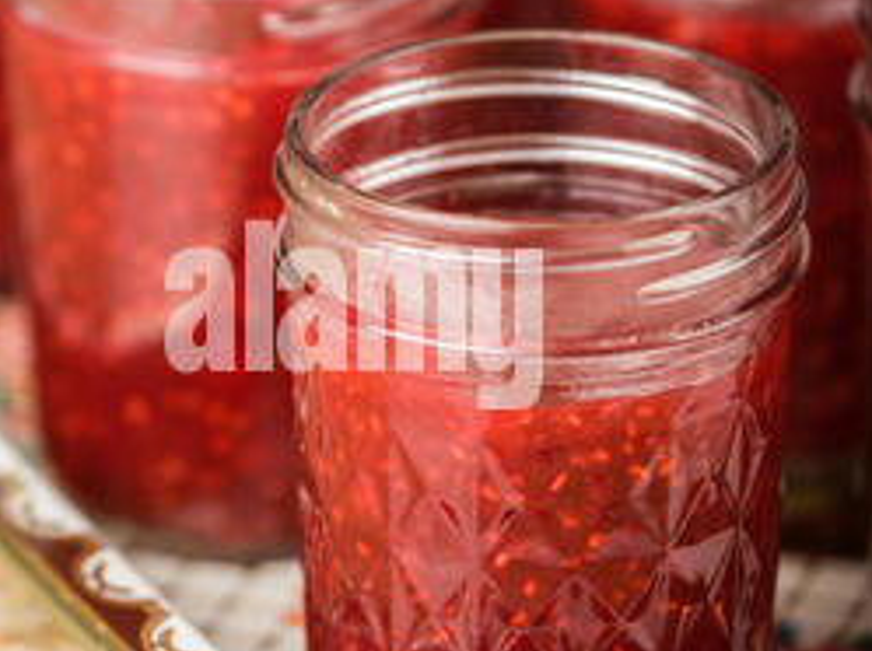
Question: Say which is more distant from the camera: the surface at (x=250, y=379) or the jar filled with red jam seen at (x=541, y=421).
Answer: surface at (x=250, y=379)

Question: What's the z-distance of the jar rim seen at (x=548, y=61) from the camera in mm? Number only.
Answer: 637

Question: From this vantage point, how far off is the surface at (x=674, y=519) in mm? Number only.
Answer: 596

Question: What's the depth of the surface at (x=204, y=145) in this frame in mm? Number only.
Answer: 675

